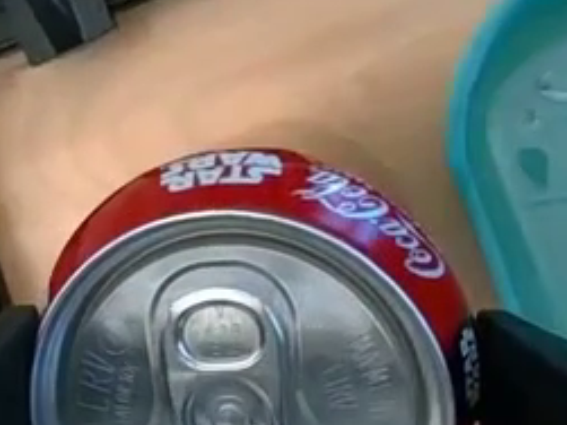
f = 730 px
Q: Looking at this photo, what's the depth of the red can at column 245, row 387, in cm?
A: 9.4 centimeters
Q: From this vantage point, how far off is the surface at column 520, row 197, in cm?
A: 19.7 centimeters
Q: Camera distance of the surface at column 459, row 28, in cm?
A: 19.2 centimeters
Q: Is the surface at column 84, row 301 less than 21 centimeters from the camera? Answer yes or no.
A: yes
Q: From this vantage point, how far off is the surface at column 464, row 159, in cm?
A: 18.0 centimeters
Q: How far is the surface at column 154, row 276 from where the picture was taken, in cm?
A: 9.3 centimeters
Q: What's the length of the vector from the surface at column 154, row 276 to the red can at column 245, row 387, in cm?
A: 1.8 centimeters
